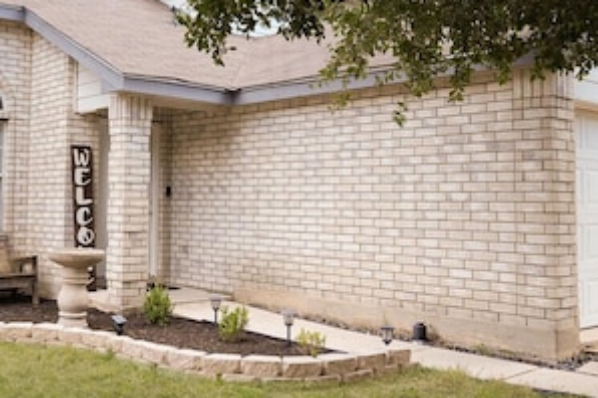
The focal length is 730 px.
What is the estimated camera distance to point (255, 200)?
9740 mm

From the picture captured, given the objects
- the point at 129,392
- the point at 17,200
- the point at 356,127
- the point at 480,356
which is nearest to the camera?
the point at 129,392

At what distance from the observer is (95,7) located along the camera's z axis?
11721mm

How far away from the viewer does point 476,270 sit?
24.5ft

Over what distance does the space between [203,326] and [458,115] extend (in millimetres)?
3509

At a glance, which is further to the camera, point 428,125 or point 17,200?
point 17,200

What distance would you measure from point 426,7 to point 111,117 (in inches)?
172

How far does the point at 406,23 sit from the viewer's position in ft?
21.7

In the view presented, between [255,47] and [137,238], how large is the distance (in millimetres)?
4271

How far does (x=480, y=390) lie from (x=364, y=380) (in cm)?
89

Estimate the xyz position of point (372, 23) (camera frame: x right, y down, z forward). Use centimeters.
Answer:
(65, -158, 653)

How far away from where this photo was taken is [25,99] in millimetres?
10327

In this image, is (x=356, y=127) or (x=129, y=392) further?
(x=356, y=127)

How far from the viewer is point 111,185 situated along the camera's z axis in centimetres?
886

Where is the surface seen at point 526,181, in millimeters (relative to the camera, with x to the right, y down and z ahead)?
(2129, -177, 7129)

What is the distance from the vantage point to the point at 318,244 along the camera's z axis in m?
8.93

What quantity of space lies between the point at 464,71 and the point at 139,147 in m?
4.19

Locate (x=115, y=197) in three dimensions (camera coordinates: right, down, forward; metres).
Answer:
(-2.27, -0.01, 8.80)

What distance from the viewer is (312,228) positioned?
29.6 feet

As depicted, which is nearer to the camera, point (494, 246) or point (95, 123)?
point (494, 246)

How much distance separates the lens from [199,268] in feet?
34.5

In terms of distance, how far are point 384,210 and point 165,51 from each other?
4123mm

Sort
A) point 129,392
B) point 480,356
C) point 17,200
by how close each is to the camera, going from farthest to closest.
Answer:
1. point 17,200
2. point 480,356
3. point 129,392
